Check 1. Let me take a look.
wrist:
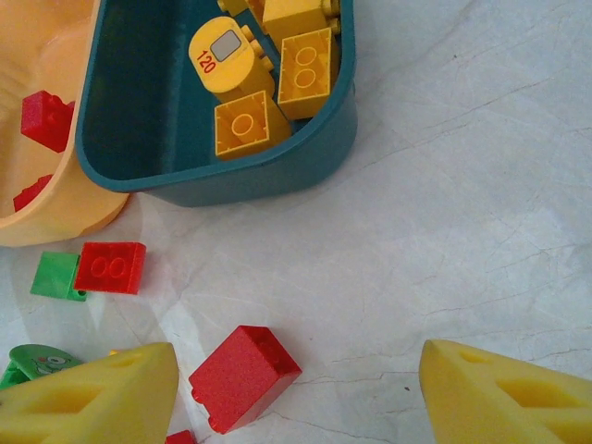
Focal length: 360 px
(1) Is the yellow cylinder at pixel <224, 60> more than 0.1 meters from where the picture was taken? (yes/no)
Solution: Yes
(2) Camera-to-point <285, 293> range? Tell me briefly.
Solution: Somewhere near 0.205 meters.
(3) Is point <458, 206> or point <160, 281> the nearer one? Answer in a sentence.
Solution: It's point <458, 206>.
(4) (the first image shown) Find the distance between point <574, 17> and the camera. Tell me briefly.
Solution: About 0.191 meters from the camera.
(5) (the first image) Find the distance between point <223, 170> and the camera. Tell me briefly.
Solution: Estimated at 0.161 meters.
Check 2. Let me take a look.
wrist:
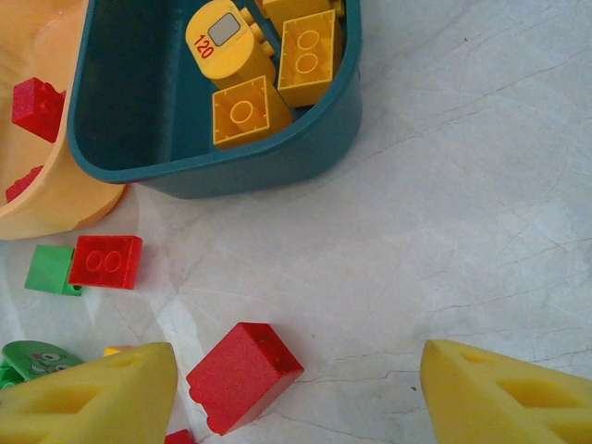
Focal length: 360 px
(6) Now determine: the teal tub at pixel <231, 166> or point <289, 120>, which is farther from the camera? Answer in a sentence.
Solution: I think point <289, 120>.
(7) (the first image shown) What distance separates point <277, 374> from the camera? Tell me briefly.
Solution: 0.163 meters or so.
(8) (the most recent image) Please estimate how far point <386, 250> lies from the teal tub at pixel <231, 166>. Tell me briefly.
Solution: About 0.087 meters, straight-line.
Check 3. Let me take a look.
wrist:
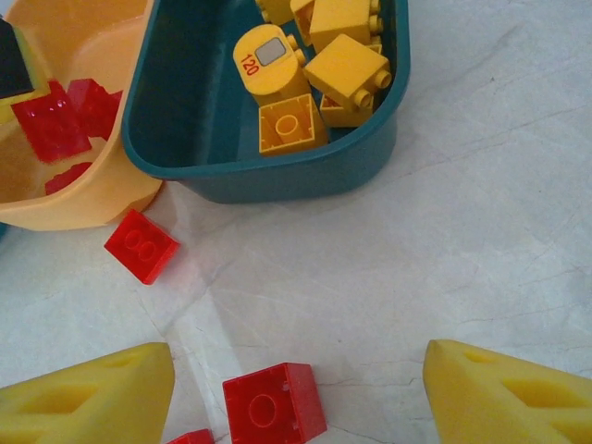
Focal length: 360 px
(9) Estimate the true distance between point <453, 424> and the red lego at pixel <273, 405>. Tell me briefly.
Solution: Straight line: 0.098 meters.
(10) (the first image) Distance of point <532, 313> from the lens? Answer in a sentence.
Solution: It's roughly 0.160 meters from the lens.
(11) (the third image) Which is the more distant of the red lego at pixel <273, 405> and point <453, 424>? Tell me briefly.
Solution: Farther: the red lego at pixel <273, 405>
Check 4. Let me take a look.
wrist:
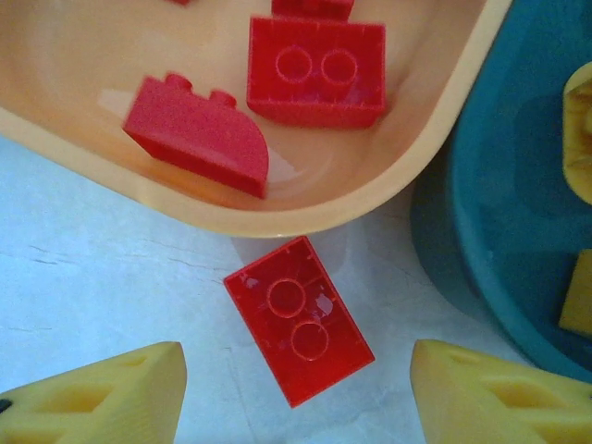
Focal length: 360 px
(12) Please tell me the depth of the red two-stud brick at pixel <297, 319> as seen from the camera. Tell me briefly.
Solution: Close to 0.121 meters.
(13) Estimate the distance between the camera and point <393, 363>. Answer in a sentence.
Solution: It's 0.141 meters away.
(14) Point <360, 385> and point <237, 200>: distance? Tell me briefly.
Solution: About 0.085 meters, straight-line.
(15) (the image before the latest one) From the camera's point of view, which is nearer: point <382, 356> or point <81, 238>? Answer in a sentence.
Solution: I'd say point <382, 356>.
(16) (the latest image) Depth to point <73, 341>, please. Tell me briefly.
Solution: Maybe 0.140 meters.
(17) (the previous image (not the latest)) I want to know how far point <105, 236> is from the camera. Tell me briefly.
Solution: 0.276 meters, roughly.
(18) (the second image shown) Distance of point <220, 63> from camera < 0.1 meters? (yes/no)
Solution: No
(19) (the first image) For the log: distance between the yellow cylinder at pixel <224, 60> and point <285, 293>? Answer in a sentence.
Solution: I get 0.148 meters.
